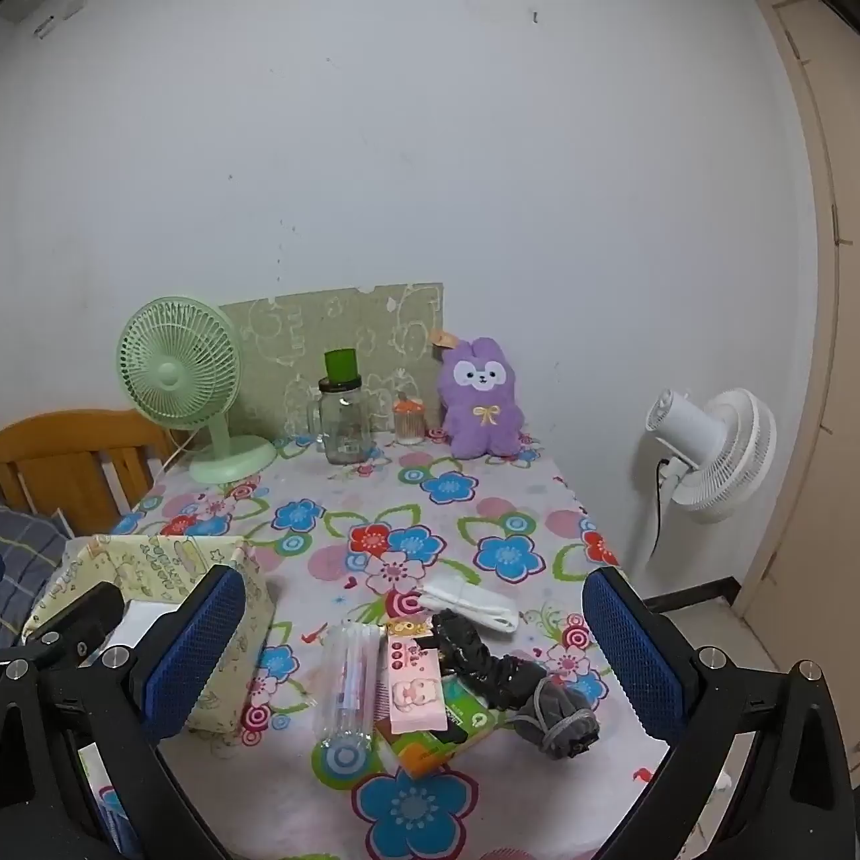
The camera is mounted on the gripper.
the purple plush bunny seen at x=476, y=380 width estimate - 12.0cm
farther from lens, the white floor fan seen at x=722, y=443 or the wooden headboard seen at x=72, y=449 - The wooden headboard
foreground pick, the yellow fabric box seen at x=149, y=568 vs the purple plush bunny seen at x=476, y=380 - The yellow fabric box
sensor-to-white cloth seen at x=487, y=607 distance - 31.9cm
